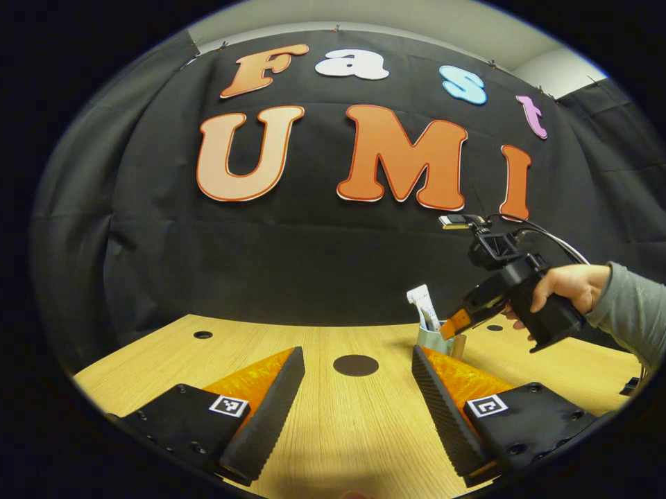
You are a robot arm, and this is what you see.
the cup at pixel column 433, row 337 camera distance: 38.9 centimetres
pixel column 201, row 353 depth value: 42.2 centimetres
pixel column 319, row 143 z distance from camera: 53.7 centimetres
